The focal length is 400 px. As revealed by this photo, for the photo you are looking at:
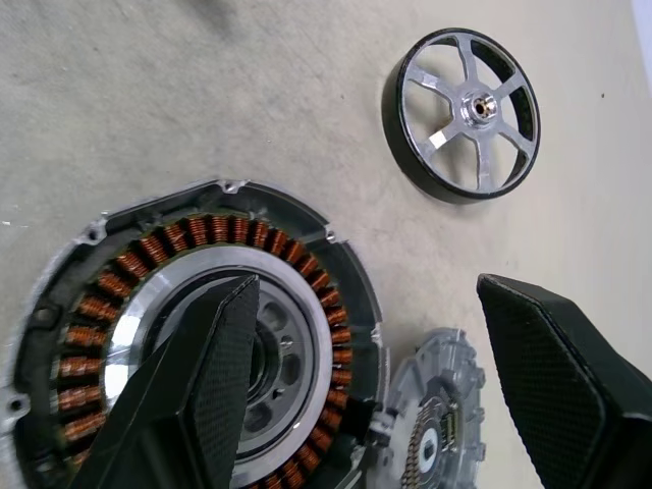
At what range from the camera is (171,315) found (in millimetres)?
93

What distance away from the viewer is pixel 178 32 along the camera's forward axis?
128mm

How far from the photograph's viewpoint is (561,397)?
0.067 metres

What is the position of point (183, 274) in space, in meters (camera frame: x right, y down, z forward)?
(-0.033, 0.006, 0.096)

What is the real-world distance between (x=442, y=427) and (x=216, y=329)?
120mm

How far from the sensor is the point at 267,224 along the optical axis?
0.114 meters

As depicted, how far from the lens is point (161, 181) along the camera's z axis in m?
0.117

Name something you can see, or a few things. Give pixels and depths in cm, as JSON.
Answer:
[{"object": "motor housing", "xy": [297, 355], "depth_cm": 10.9}, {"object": "notched grey lid", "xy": [432, 417], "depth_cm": 15.1}]

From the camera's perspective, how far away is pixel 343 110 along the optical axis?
16.8 centimetres

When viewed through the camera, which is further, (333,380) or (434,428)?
(434,428)

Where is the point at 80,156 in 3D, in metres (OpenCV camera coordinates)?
(-0.064, -0.024, 0.106)

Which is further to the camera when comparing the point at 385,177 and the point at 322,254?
the point at 385,177

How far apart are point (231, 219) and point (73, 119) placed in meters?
0.050

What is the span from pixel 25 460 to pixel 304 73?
0.145m

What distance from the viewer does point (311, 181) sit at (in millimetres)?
151

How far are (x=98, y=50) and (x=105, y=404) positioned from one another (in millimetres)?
95

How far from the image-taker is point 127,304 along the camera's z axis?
8.9 centimetres

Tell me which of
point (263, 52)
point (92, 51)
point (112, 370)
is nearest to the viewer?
point (112, 370)
